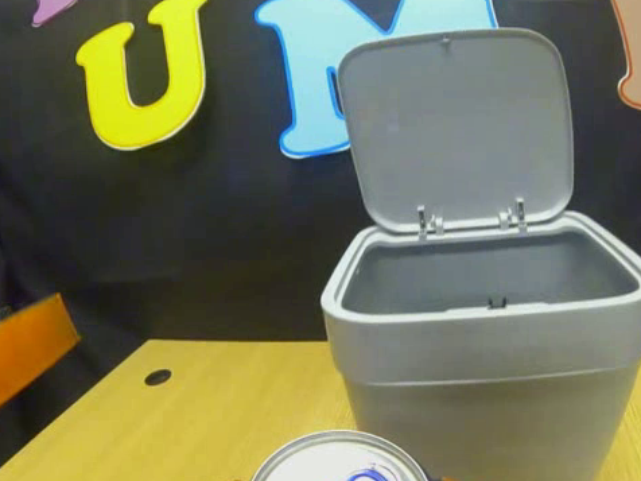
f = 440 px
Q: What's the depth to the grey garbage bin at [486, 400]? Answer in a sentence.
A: The depth is 23 centimeters.
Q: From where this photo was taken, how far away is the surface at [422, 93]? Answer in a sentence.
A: The surface at [422, 93] sits about 33 centimeters away.
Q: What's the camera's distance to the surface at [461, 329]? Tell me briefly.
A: 21 centimeters.
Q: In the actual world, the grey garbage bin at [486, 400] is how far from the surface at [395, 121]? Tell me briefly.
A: Approximately 26 centimeters.
